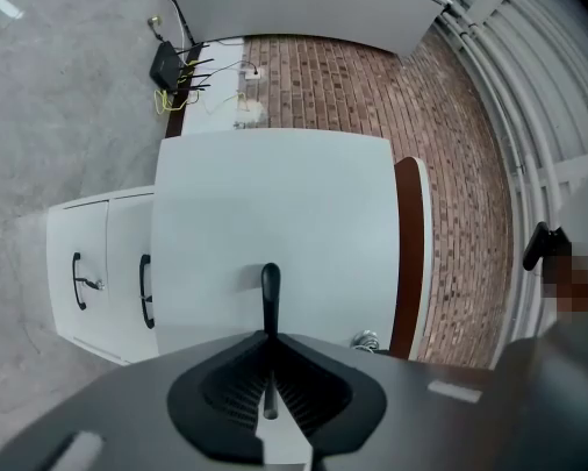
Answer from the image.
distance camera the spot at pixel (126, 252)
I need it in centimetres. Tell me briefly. It's 19.6 cm away.
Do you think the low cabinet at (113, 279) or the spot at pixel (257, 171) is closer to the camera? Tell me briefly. That would be the spot at pixel (257, 171).
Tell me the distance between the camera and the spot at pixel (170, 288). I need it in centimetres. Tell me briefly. I'd estimate 10.6 cm.
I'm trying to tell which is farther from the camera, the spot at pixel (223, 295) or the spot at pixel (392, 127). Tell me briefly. The spot at pixel (392, 127), I'd say.
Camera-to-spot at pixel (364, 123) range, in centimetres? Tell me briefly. It's about 84.9 cm away.
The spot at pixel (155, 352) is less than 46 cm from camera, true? yes
